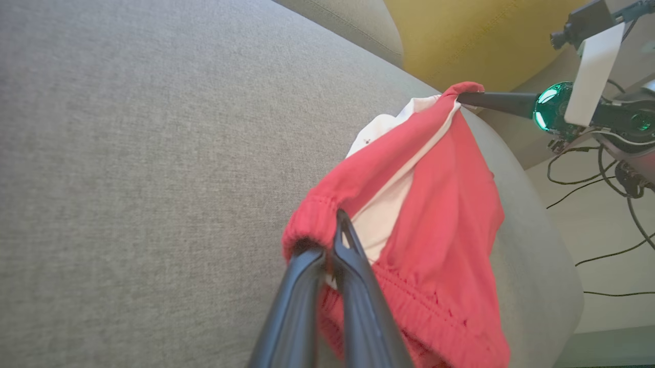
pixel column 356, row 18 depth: 544 mm
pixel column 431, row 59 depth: 605 mm
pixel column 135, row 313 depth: 95 mm
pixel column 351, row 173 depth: 136 mm
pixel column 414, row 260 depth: 148 mm
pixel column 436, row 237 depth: 161 mm
